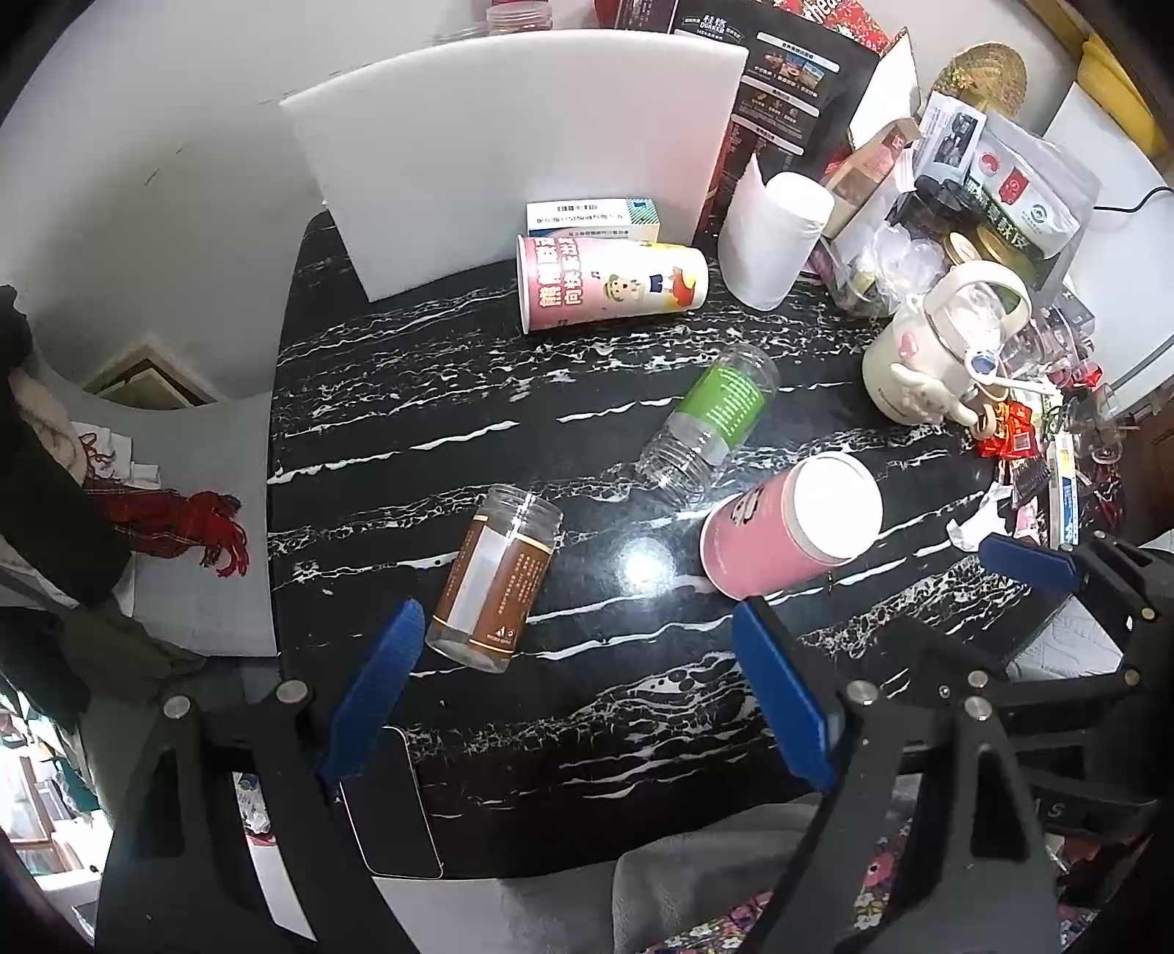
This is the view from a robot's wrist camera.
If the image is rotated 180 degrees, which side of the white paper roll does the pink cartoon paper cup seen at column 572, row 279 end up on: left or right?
Right.
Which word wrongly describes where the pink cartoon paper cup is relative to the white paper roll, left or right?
Right.
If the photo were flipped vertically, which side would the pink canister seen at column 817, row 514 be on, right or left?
Right.
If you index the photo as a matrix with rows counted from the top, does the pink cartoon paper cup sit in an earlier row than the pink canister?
Yes.
